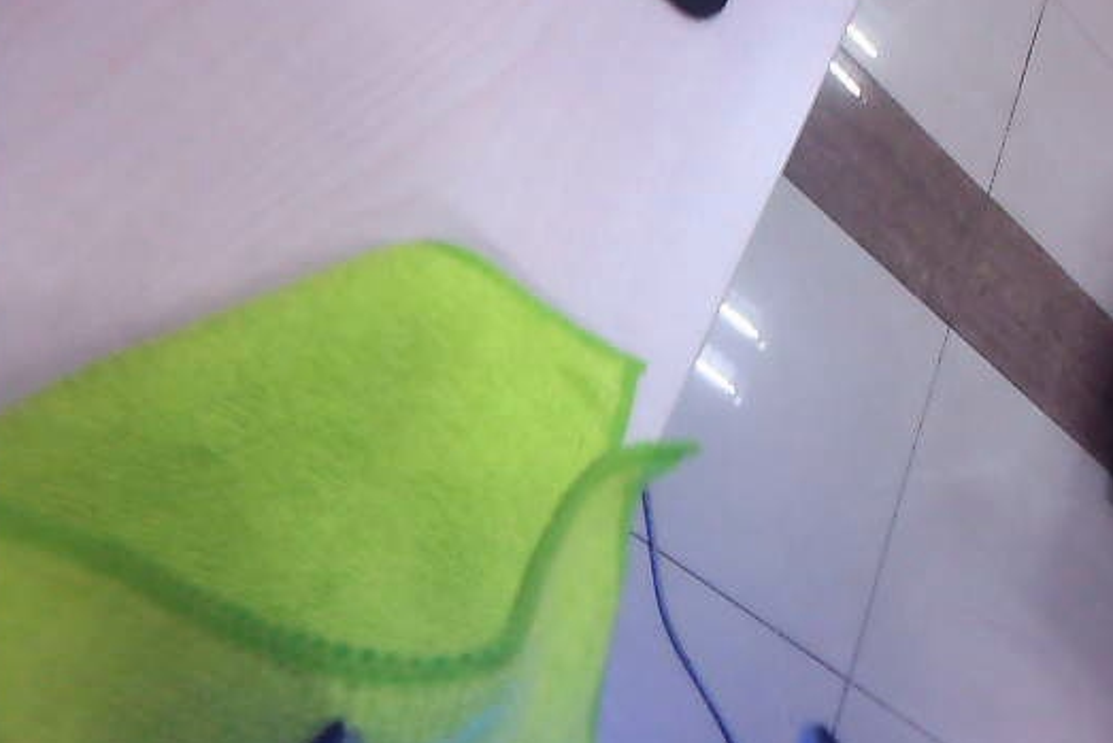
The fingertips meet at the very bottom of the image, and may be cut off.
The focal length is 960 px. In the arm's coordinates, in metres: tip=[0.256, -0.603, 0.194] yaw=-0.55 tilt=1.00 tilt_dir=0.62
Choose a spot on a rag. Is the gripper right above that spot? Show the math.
Rag: at (271, 539)
Spot straight below the gripper: (280, 729)
Gap right in the image ≈ -0.009 m
Gap up in the image ≈ 0.038 m
Image right, in the arm's axes = (cos(yaw), sin(yaw)) = (cos(-0.55), sin(-0.55)) = (0.853, -0.523)
Image up, in the arm's axes = (-sin(yaw), cos(yaw)) = (0.523, 0.853)
Move = gap right × image right + gap up × image up = -0.009 × (0.853, -0.523) + 0.038 × (0.523, 0.853) = (0.012, 0.037) m
Goal = tip + move = (0.256, -0.603) + (0.012, 0.037) = (0.268, -0.566) m
Distance to move = √(0.012² + 0.037²) = 0.039 m
Lined up (within 0.02 m)? 0.039 ≥ 0.02, so no
